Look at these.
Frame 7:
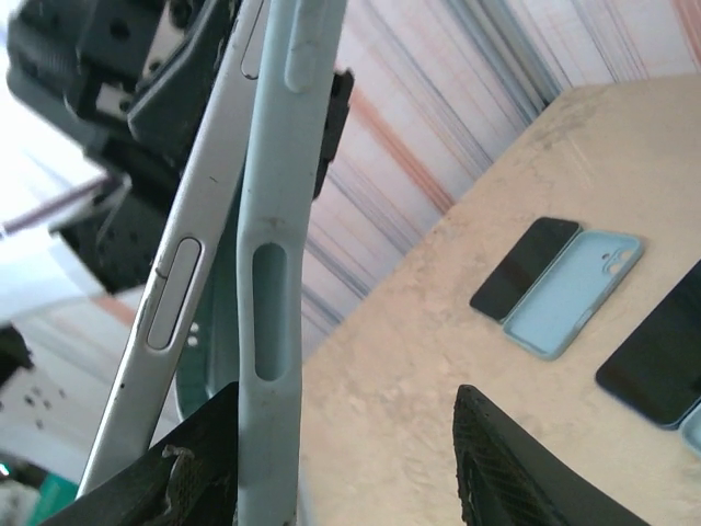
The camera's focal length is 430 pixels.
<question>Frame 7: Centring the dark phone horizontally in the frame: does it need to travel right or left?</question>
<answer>Left.</answer>
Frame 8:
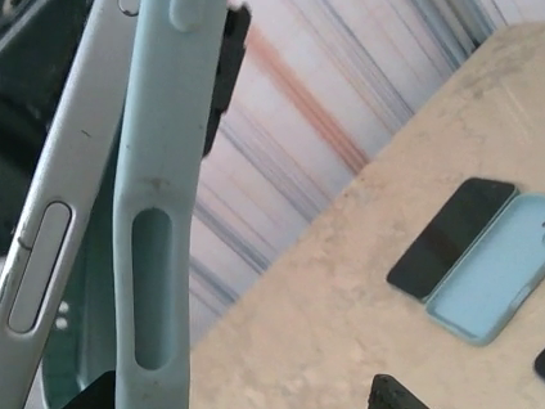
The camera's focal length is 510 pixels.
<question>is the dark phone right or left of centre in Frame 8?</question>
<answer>Right.</answer>
